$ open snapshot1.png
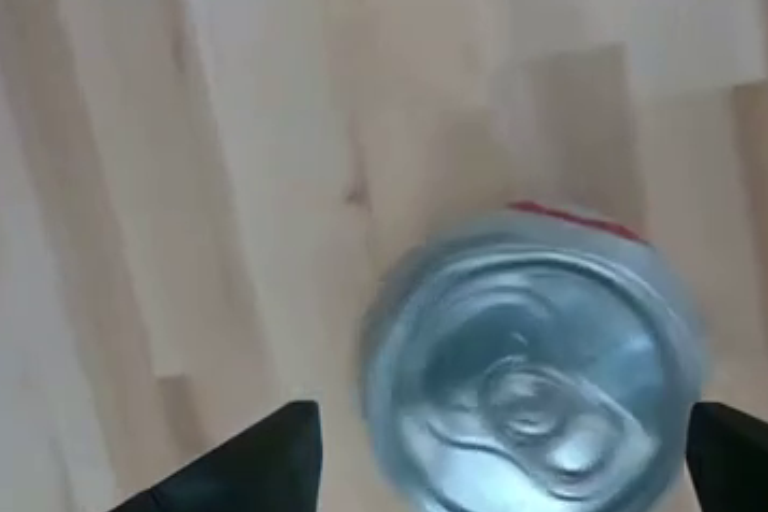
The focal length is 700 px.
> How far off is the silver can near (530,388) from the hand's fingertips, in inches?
0.3 in
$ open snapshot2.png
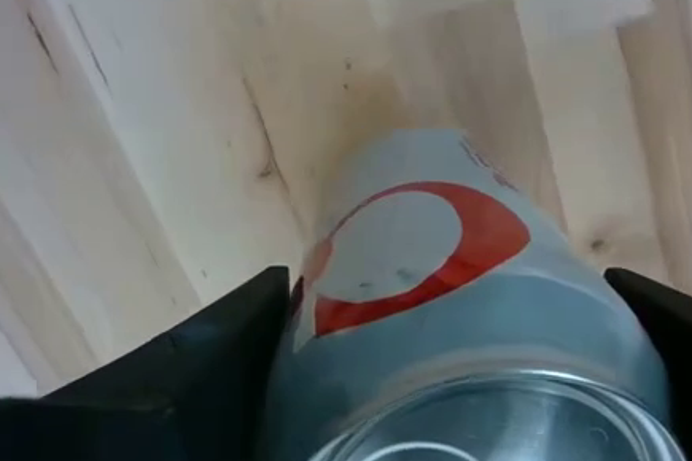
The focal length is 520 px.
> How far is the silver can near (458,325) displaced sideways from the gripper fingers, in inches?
left by 0.2 in
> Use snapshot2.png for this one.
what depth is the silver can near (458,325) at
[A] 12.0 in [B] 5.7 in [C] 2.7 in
[C]
